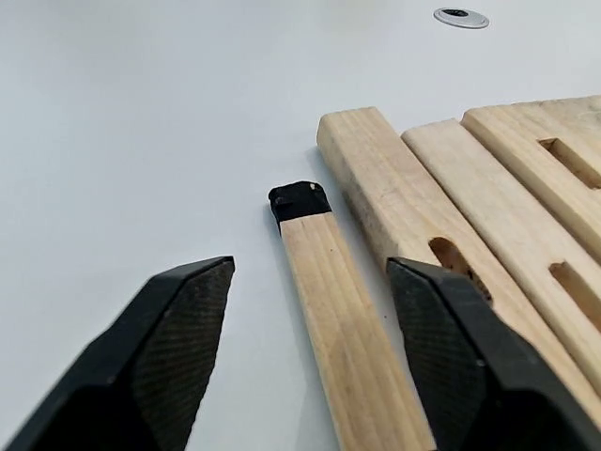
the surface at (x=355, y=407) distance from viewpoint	9 centimetres
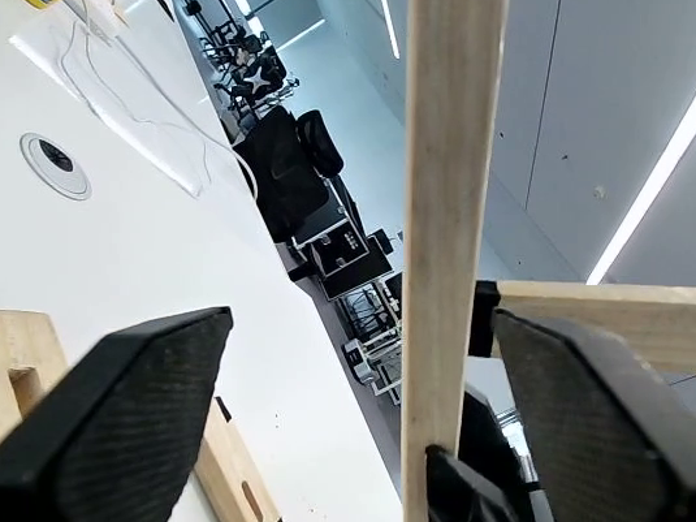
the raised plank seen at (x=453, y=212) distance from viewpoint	11 centimetres
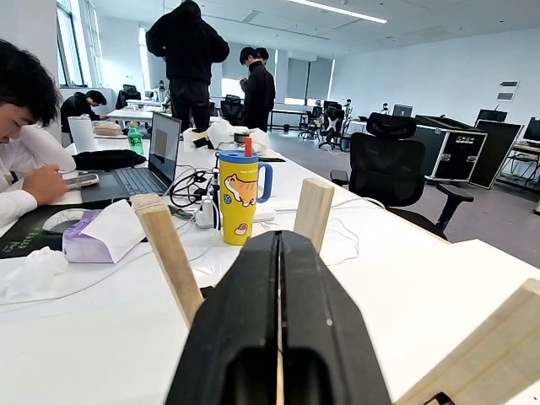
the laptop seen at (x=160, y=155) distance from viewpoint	94 centimetres
